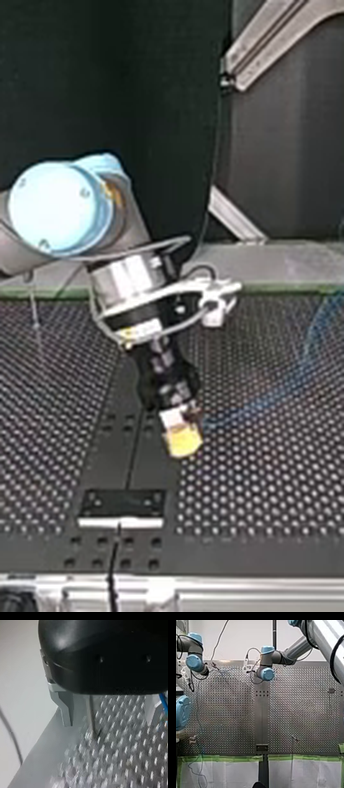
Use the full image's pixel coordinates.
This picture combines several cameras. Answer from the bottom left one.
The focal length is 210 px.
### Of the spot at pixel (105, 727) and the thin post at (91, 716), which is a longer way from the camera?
The spot at pixel (105, 727).

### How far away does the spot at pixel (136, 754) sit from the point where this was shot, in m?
Roughly 0.281 m.

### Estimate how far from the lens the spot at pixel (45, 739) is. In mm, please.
Roughly 311 mm.

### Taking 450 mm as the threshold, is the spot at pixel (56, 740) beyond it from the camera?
No.

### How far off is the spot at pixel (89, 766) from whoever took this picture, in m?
Roughly 0.279 m.

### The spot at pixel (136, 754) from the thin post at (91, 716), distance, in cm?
Roughly 7.9 cm.

